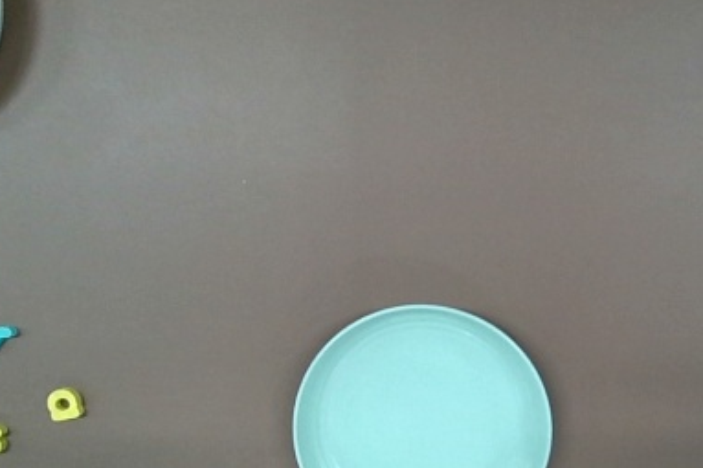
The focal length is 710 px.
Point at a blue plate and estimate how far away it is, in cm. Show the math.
Location: (424, 417)
Endpoints: (294, 429), (551, 429)
Apparent span = 551 − 294 = 257 px
Real span ≈ 19.9 cm
Distance = focal length × real span ÷ apparent span = 710 × 19.9 ÷ 257 = 55.0 cm
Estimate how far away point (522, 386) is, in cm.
54.9
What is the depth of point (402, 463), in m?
0.57
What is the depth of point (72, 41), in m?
0.54
